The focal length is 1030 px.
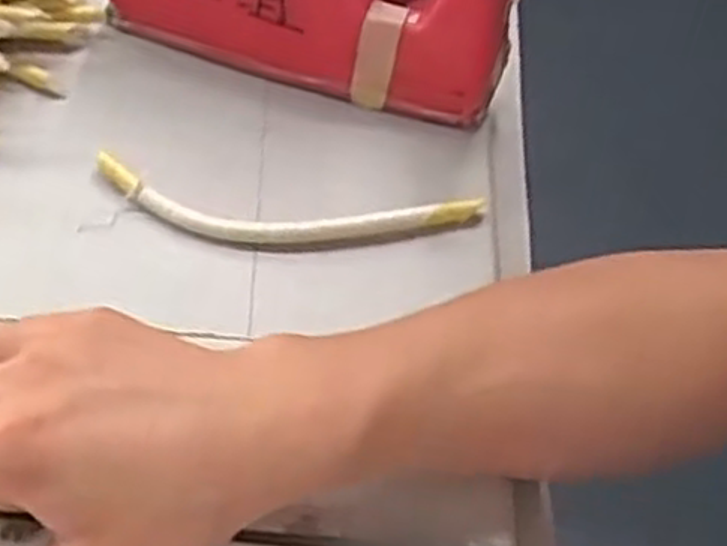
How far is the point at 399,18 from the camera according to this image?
47.8cm

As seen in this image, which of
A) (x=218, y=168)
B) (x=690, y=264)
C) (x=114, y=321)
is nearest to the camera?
(x=114, y=321)

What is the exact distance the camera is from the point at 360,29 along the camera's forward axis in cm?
48.5

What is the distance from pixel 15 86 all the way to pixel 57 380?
0.224 meters

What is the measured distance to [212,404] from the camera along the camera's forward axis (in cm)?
33.3

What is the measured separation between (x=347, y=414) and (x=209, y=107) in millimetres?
218

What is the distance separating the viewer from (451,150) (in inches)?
19.68

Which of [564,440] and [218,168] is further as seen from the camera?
[218,168]

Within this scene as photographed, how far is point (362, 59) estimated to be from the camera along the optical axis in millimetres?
491

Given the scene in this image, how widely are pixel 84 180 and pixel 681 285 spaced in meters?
0.263

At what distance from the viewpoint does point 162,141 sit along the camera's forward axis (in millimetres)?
489

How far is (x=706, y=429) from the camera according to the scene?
0.404 metres

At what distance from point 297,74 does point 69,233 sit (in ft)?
0.454

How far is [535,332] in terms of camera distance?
1.261ft

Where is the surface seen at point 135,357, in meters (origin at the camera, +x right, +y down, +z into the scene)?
(-0.076, 0.028, 0.343)

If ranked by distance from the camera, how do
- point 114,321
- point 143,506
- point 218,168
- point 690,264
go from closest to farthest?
point 143,506
point 114,321
point 690,264
point 218,168

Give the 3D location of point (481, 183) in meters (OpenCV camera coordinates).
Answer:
(0.055, -0.042, 0.485)

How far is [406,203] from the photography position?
466mm

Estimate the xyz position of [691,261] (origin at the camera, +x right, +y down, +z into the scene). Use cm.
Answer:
(13.3, -0.5, 42.8)

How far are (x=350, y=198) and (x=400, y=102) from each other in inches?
2.59

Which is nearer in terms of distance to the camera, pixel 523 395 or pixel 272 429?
pixel 272 429

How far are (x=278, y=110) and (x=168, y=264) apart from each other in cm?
10.7

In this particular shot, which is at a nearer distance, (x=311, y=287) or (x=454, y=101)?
(x=311, y=287)
